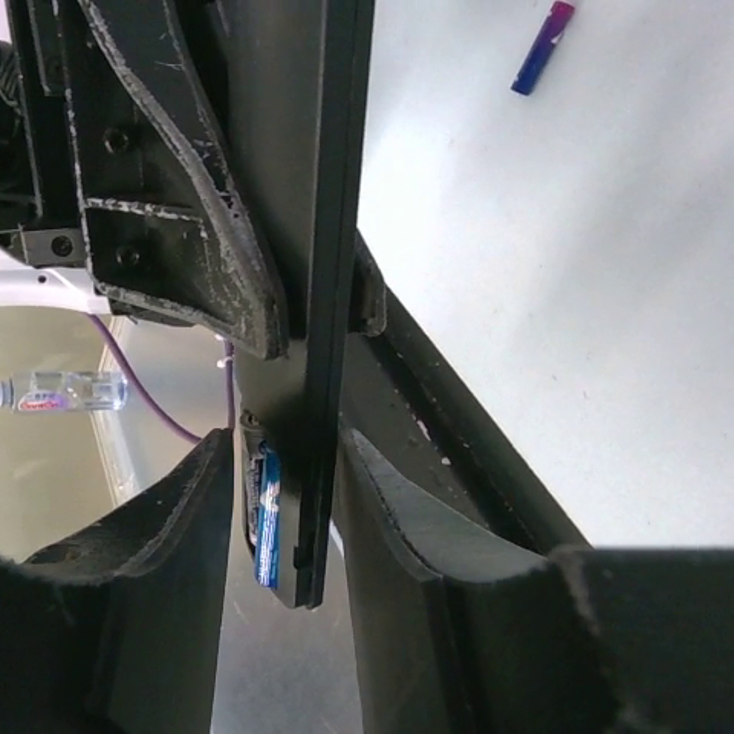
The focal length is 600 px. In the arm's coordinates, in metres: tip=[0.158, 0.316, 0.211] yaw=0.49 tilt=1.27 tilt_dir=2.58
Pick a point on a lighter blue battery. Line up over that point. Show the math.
Lighter blue battery: pixel (268, 535)
Spot straight below the gripper: (284, 438)
Error right in the image ≈ -0.002 m
Error up in the image ≈ -0.024 m
Image right, in the arm's axes = (cos(yaw), sin(yaw)) = (cos(0.49), sin(0.49)) = (0.882, 0.471)
Image up, in the arm's axes = (-sin(yaw), cos(yaw)) = (-0.471, 0.882)
Move = error right * image right + error up * image up = -0.002 * (0.882, 0.471) + (-0.024) * (-0.471, 0.882) = (0.010, -0.022) m
Goal = tip + move = (0.158, 0.316) + (0.010, -0.022) = (0.168, 0.294) m
Length of the move = sqrt(0.010^2 + (-0.022)^2) = 0.024 m
Lined up before the move (within 0.02 m)? 0.024 >= 0.02, so no
